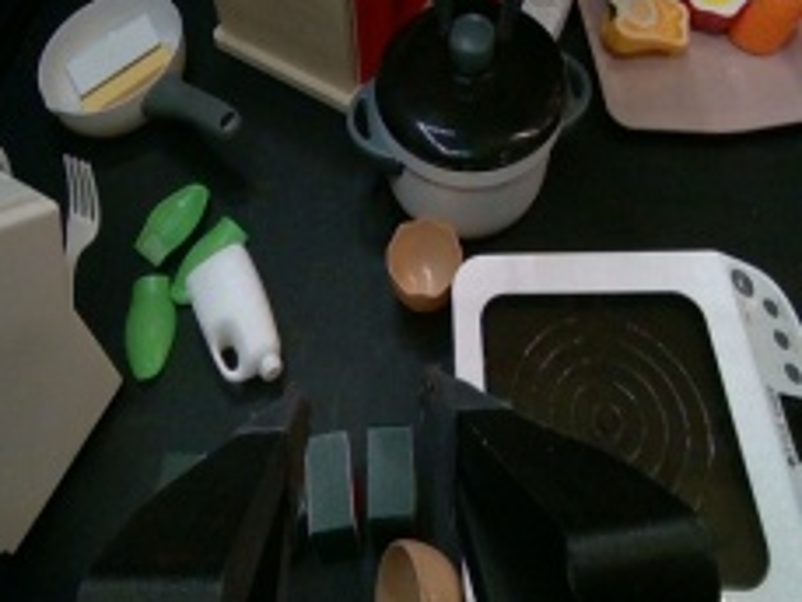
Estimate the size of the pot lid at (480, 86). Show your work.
True size ≈ 10.1 cm
Edges: (376, 104), (563, 73)
Size in pixels = sqrt((563 - 376)^2 + (104 - 73)^2) = 190 px
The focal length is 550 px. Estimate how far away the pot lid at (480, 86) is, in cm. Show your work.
Depth = focal length * true size / size in pixels = 550 * 10.1 / 190 = 29.2 cm
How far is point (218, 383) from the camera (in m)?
0.32
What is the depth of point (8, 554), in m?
0.29
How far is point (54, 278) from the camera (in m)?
0.26
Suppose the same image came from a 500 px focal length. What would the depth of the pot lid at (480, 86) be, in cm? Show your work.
Depth = focal length * true size / size in pixels = 500 * 10.1 / 190 = 26.6 cm
